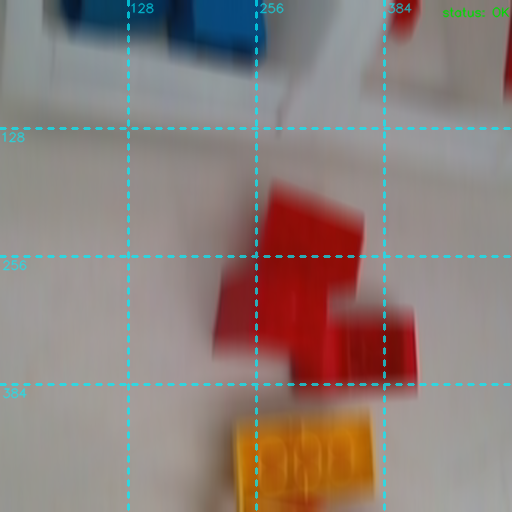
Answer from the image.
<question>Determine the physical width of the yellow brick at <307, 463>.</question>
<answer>3.2 centimetres.</answer>
